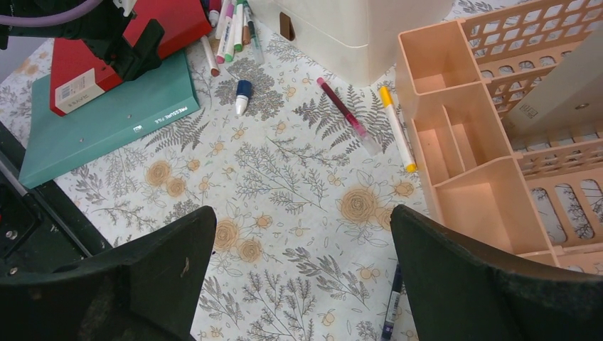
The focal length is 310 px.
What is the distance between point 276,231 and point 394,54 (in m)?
0.28

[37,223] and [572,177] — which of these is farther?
[37,223]

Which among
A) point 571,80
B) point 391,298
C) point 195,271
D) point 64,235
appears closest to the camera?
point 195,271

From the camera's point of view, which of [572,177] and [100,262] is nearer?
[100,262]

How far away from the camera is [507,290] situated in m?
0.06

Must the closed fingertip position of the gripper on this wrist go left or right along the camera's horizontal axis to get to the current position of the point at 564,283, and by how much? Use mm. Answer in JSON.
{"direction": "right", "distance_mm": 44}

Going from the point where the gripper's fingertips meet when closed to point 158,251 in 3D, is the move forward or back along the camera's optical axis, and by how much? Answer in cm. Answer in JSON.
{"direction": "back", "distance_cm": 5.8}

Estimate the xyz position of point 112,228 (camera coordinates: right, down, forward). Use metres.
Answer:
(-0.269, 0.076, 0.428)

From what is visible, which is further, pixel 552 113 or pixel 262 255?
pixel 262 255

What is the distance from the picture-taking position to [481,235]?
0.986 feet

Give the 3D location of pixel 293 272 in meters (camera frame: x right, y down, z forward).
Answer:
(-0.013, 0.113, 0.352)

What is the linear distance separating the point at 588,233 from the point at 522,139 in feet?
0.37

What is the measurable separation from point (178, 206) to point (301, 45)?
0.29m

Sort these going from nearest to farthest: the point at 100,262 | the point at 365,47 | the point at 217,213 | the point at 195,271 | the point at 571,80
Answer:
the point at 100,262 < the point at 195,271 < the point at 571,80 < the point at 365,47 < the point at 217,213

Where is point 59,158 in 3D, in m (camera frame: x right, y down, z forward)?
(-0.382, -0.024, 0.474)

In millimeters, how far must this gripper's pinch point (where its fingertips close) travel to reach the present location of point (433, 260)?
66

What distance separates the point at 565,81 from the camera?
205mm

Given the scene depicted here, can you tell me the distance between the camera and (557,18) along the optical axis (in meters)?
0.33

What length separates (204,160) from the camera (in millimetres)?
435

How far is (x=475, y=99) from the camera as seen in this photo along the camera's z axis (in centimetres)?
30.8

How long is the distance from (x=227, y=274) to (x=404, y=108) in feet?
0.96

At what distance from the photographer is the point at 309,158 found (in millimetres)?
400

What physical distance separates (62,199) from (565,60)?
617mm

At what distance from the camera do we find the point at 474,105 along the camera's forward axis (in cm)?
31.3

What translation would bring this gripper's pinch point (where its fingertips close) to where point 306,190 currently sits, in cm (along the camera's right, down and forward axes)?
(0.3, 0.2, 23.6)

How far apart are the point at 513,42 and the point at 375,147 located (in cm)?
21.1

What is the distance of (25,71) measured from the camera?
612 millimetres
